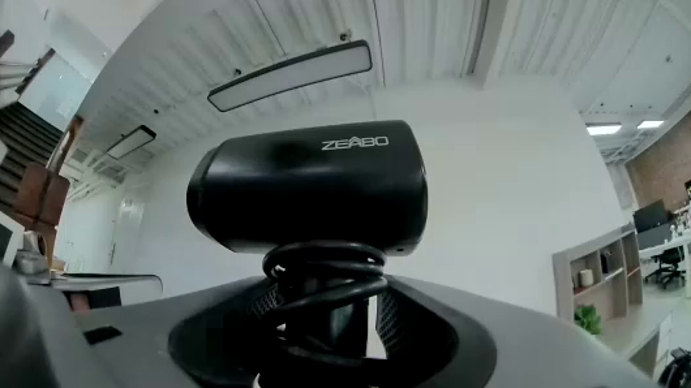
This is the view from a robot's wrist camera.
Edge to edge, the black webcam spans 5.8 cm.
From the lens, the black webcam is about 8.9 cm away.
